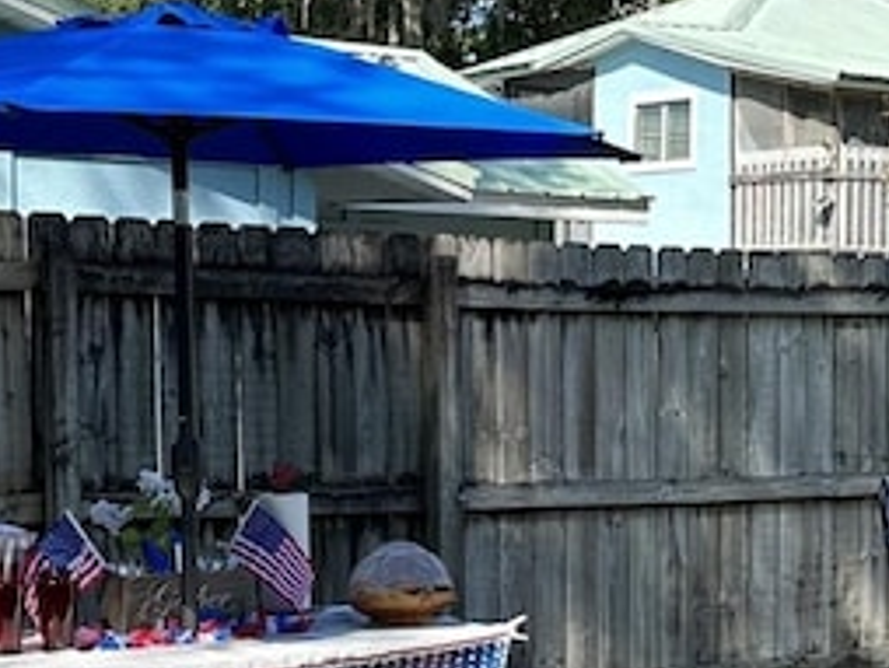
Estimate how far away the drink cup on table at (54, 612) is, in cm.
469.5
